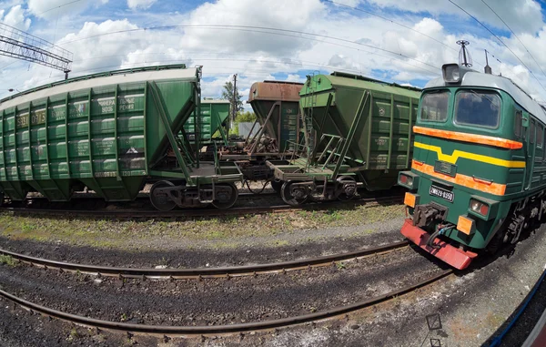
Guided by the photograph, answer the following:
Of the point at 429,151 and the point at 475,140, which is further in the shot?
the point at 429,151

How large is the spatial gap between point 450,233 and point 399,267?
112 cm

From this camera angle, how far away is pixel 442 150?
17.9 feet

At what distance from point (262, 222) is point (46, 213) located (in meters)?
6.08

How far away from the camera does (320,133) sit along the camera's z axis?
30.4 ft

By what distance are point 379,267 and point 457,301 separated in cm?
129

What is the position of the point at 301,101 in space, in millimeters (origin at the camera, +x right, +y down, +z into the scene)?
(971, -2434, 9984)

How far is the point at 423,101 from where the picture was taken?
19.8ft

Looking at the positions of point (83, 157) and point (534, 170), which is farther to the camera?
point (83, 157)

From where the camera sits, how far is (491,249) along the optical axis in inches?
227

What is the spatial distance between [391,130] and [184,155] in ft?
21.4

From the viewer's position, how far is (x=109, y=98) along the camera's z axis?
7.08 metres

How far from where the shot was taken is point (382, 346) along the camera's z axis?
144 inches

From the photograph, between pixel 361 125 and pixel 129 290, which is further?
pixel 361 125

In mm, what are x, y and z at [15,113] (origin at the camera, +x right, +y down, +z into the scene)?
(-6696, -1559, 7652)

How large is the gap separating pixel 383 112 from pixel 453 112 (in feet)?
11.0

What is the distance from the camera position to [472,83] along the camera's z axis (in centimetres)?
502

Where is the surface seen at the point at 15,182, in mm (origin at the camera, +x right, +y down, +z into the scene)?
(-7171, 253, 8195)

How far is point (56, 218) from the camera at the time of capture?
8.02 metres

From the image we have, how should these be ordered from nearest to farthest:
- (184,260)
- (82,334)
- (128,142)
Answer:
(82,334), (184,260), (128,142)

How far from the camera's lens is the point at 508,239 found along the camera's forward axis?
6.14 m

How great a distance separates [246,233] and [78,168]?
4.55m

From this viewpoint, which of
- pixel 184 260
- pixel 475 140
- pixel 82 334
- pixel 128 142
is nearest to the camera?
pixel 82 334
